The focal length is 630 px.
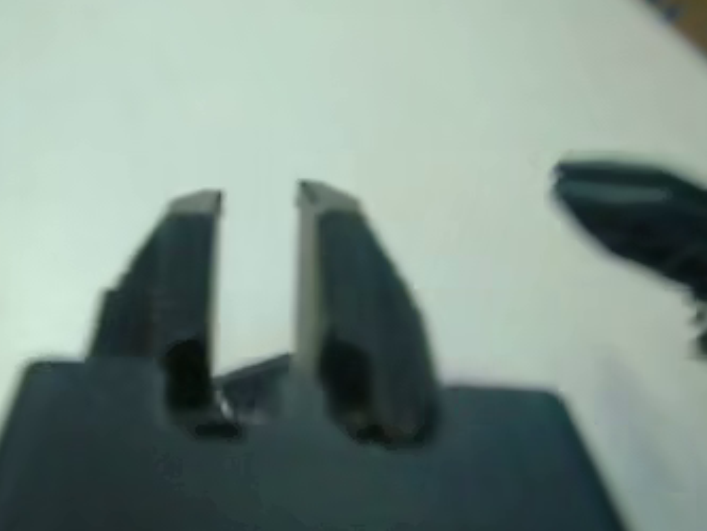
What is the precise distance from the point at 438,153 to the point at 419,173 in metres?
0.034

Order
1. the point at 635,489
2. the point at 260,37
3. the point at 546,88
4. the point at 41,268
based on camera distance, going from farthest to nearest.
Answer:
the point at 546,88 → the point at 260,37 → the point at 635,489 → the point at 41,268

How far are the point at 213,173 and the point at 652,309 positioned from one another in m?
0.272

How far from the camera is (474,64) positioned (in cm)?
51.5

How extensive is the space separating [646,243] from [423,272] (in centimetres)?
10.0

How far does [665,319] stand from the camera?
0.398 m

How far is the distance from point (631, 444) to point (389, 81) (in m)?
0.258

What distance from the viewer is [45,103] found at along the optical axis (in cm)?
25.8

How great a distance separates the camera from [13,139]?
0.236 m

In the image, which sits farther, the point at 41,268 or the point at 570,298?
the point at 570,298

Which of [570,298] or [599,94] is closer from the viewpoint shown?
[570,298]

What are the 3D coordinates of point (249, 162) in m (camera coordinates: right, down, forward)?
(-0.051, -0.051, 0.302)

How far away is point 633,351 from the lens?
0.360 meters

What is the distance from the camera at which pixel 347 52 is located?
1.401 ft

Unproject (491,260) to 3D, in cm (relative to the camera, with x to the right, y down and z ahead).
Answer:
(7.3, -0.3, 35.2)

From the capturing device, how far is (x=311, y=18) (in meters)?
0.433

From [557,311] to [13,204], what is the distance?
27.1 cm

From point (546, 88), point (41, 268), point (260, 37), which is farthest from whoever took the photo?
point (546, 88)

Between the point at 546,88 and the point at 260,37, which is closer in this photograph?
the point at 260,37

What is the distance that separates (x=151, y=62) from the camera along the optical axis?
1.026 feet

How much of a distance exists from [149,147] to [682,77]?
2.251 feet

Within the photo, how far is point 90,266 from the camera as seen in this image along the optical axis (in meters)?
0.219

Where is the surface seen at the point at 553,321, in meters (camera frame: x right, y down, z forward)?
(0.101, 0.029, 0.344)
